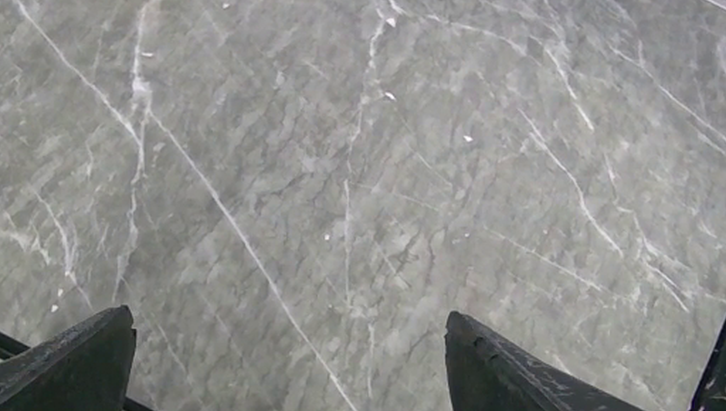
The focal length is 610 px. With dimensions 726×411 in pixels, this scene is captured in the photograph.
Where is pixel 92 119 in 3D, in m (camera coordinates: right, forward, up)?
(-0.194, 0.431, 0.062)

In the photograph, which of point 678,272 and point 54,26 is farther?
point 54,26

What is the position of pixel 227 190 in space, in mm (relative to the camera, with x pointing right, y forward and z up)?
(-94, 418, 10)

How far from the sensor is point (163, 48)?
1.540 feet

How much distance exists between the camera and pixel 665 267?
1.434ft

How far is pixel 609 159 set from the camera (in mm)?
474

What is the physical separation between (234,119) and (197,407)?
0.679ft

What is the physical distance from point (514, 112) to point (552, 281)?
0.451ft

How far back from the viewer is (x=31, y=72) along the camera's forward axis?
0.44 metres

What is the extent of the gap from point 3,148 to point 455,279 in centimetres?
32.5

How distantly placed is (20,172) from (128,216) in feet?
0.27

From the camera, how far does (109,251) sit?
15.19 inches

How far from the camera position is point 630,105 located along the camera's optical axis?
0.50 metres

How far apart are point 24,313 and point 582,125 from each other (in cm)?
41.7

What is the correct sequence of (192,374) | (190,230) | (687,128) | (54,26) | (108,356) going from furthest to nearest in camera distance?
(687,128), (54,26), (190,230), (192,374), (108,356)

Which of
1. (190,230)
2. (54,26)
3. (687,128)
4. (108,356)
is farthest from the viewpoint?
(687,128)

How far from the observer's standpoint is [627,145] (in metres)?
0.48

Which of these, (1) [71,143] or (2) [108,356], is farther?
(1) [71,143]

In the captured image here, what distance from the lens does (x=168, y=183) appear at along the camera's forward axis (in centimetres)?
41.5

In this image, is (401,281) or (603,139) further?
(603,139)

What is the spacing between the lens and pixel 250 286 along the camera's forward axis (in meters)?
0.39

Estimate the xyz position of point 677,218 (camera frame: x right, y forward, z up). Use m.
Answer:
(0.224, 0.457, -0.011)

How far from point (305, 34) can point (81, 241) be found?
235 mm
